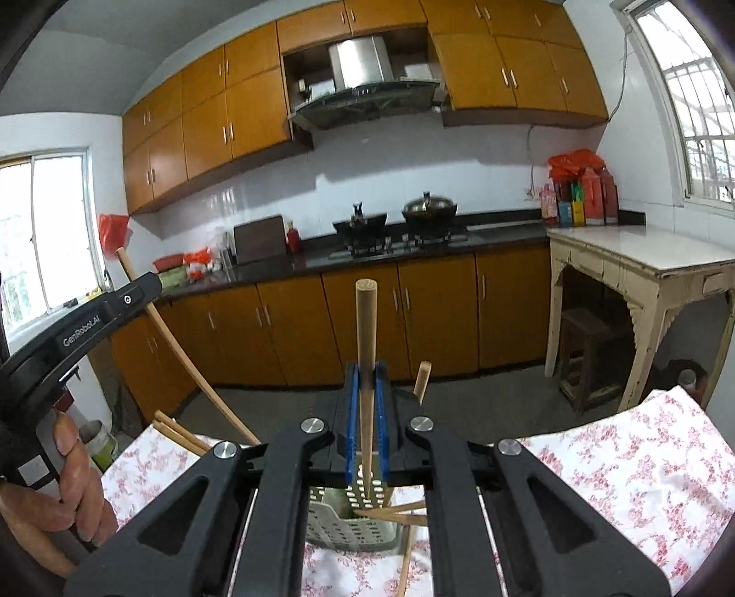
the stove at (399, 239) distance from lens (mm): 1523
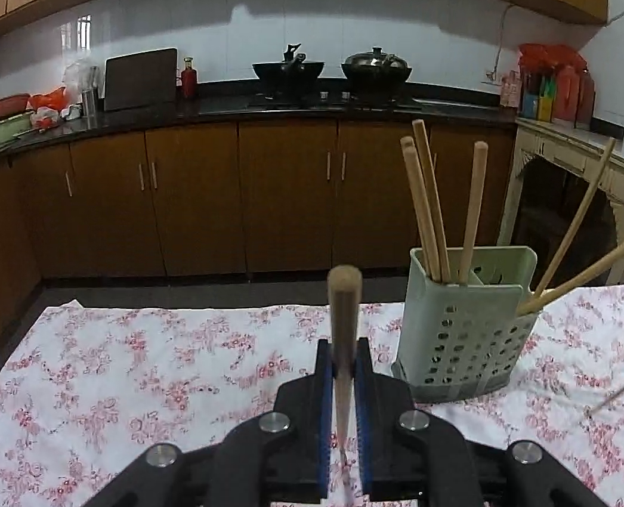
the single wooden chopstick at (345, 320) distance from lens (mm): 97
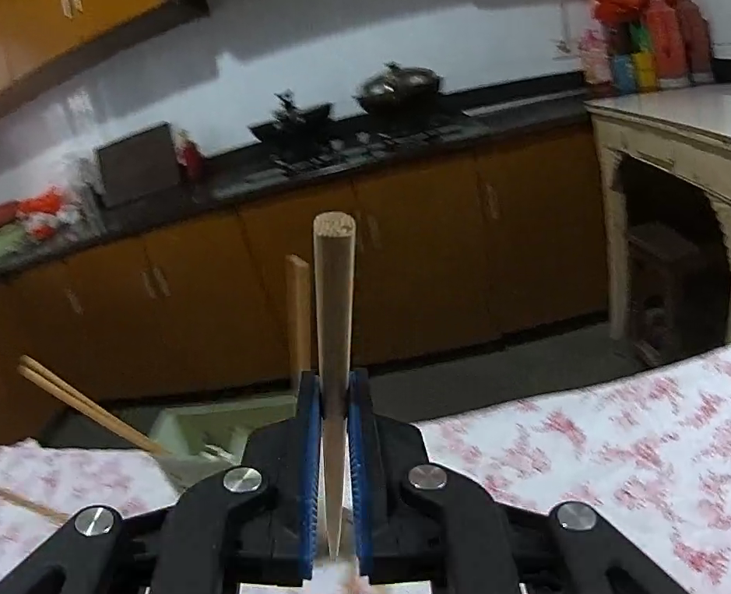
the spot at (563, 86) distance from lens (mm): 1781
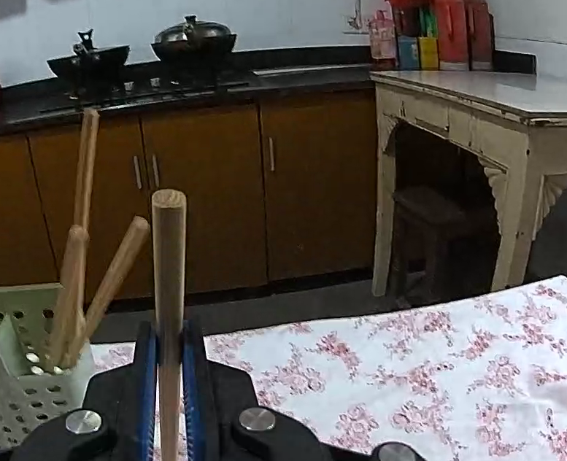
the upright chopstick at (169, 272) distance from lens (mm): 101
